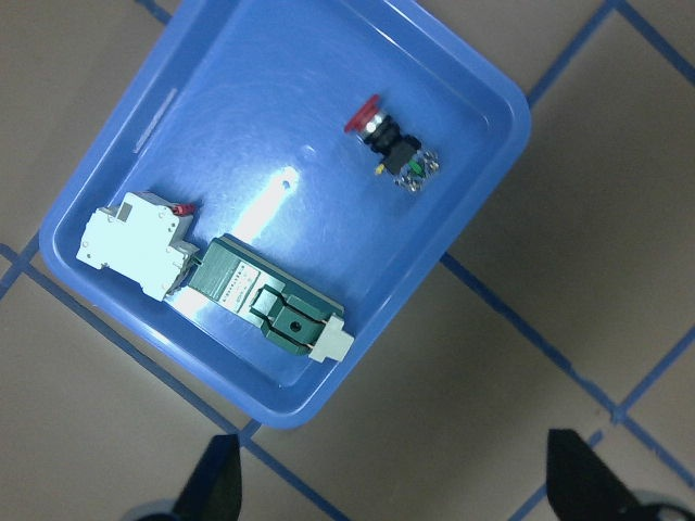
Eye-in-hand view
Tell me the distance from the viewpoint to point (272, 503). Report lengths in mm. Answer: Approximately 452 mm
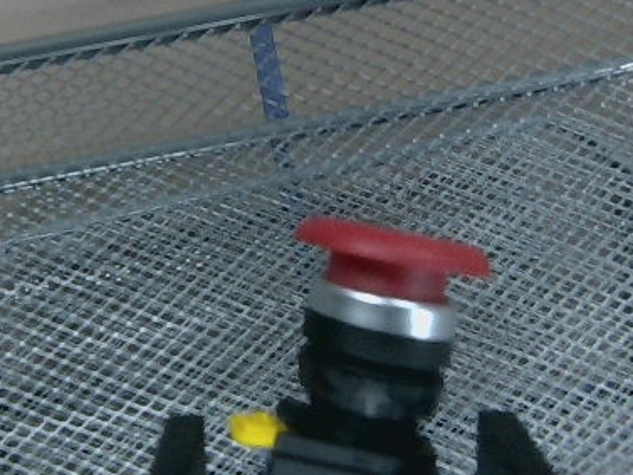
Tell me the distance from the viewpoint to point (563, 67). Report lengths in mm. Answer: Approximately 329 mm
